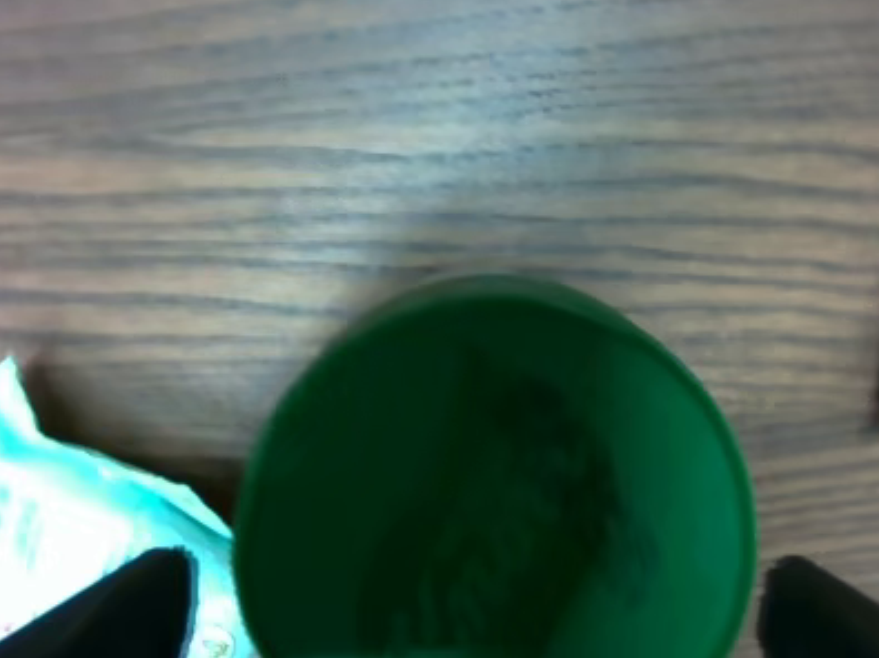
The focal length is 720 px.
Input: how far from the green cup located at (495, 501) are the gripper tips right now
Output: 1.7 centimeters
